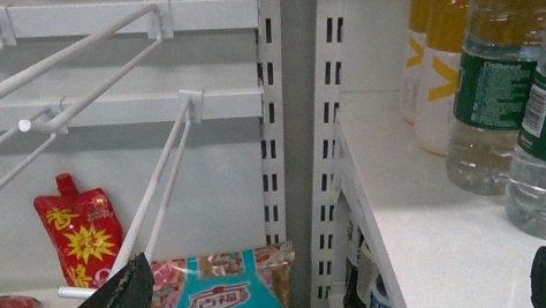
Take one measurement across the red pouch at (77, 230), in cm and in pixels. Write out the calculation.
Physical size ≈ 8.9 cm
Edge pixels: (51, 242), (115, 215)
Apparent size = √((115 - 51)² + (242 - 215)²) = 69 px
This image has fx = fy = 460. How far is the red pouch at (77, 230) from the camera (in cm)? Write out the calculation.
Distance from the camera = focal length × physical size / apparent size = 460 × 8.9 / 69 = 59.3 cm
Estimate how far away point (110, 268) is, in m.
0.594
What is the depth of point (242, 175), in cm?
59.1
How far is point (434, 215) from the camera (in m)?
0.366
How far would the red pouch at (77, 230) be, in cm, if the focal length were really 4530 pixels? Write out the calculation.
Distance from the camera = focal length × physical size / apparent size = 4530 × 8.9 / 69 = 584.3 cm
